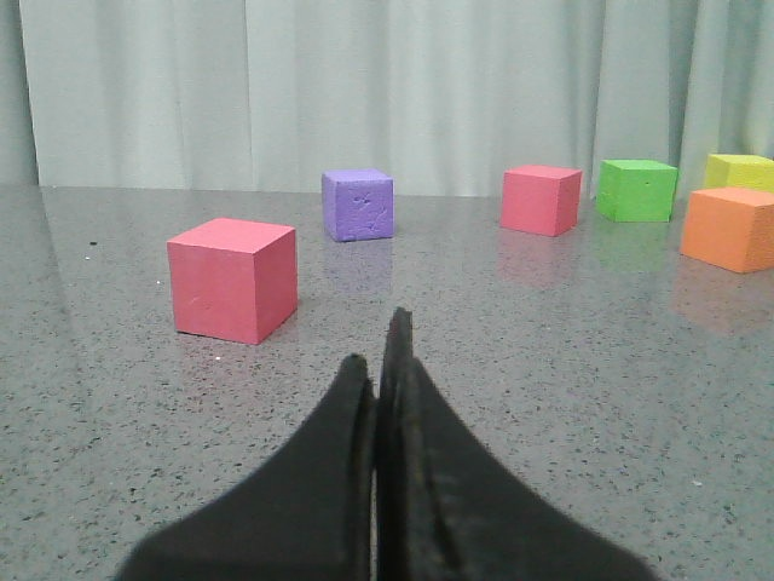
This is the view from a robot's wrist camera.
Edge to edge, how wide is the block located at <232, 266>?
That'd be about 8.1 cm.
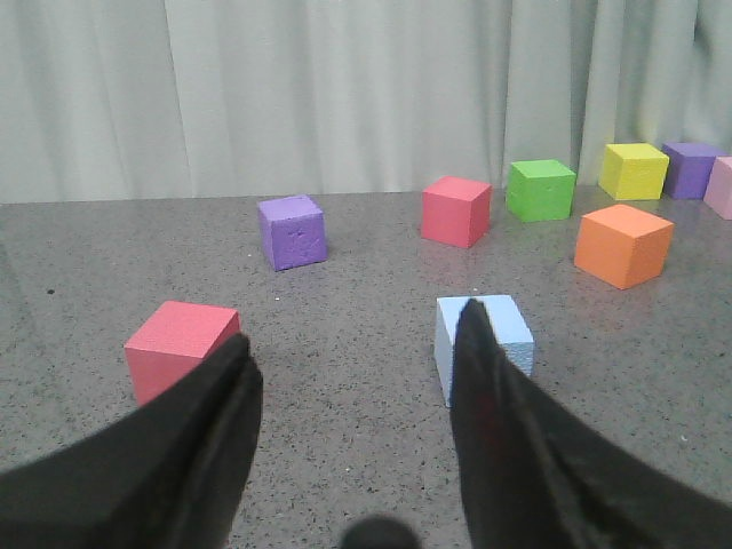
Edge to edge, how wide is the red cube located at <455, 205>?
That'd be about 7.8 cm.
